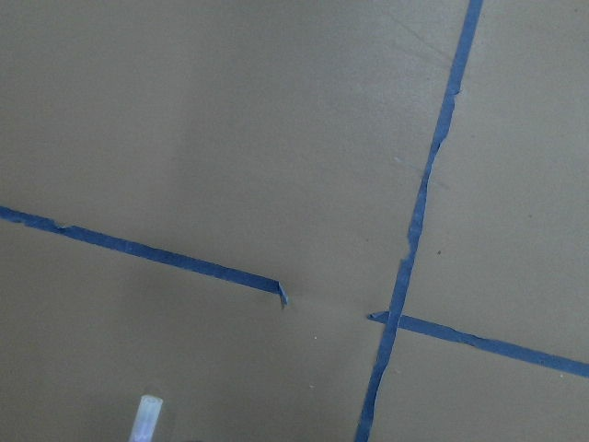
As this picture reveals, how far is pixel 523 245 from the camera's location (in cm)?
32.2

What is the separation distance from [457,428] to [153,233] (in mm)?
273

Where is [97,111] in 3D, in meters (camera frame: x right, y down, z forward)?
(-0.157, -0.085, 0.336)

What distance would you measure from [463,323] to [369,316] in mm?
70

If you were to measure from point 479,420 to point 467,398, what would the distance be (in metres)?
0.019

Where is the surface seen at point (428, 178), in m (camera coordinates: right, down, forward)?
(0.102, -0.032, 0.327)

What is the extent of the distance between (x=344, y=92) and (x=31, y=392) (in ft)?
1.100

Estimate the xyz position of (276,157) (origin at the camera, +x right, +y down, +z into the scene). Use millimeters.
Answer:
(-15, -49, 331)

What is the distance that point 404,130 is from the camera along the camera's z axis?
0.329 m

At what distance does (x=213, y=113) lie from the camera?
1.095 feet

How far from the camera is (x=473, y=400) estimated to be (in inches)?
12.49

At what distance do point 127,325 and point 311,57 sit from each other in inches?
9.93

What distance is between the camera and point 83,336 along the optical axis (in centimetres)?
32.8

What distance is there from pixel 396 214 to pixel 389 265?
4.0 cm

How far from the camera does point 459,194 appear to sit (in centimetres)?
32.5

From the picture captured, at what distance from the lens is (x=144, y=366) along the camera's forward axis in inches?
12.81

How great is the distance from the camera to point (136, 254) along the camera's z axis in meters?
0.330

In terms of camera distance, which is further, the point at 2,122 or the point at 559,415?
the point at 2,122

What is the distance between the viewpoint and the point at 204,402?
32.3cm
